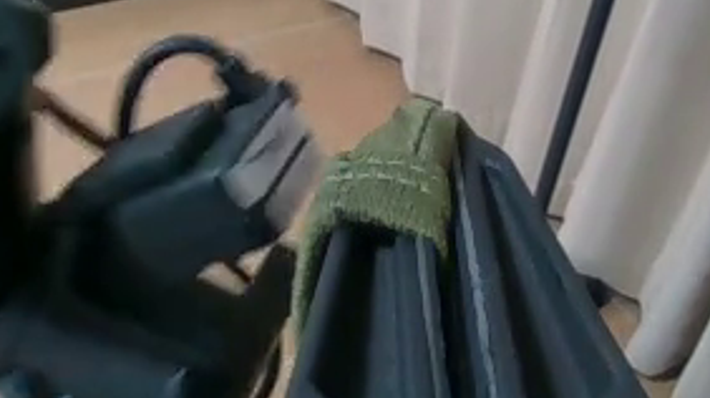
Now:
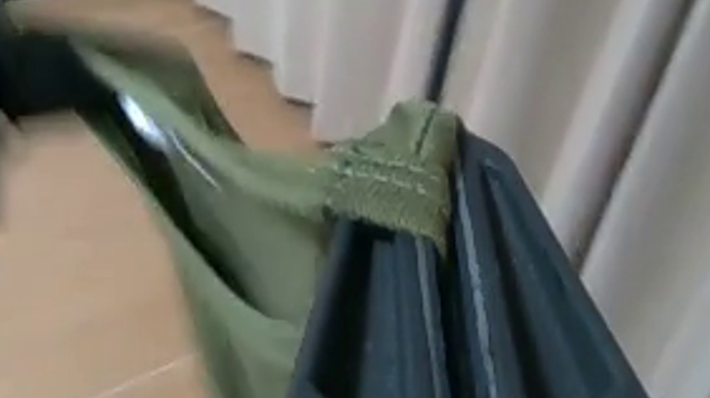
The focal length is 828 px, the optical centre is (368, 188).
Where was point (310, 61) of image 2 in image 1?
[440, 59]
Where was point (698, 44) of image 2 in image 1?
out of view
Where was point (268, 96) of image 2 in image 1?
[396, 91]
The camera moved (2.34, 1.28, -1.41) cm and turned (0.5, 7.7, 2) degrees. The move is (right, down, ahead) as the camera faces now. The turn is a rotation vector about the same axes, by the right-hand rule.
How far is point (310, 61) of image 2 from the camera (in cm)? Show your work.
In image 1: (440, 59)
Lens distortion: small
With the camera's turn undone = (440, 59) rotated by (-0.5, -7.7, -2) degrees = (324, 66)
Shift in x = 324 - 310 = 14 px
Pixels from centre = 324 - 368 = -44 px
Depth = (focal length × move right - pixels from centre × move ahead) / shift = (828 × 2.34 - (-44) × (-1.41)) / 14 = (1937.52 - 62.04) / 14 = 1875.48 / 14 = 134.0 cm
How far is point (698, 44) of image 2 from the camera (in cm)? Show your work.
In image 1: out of view, so can't triangulate
Depth by eye ≈ 83.1 cm
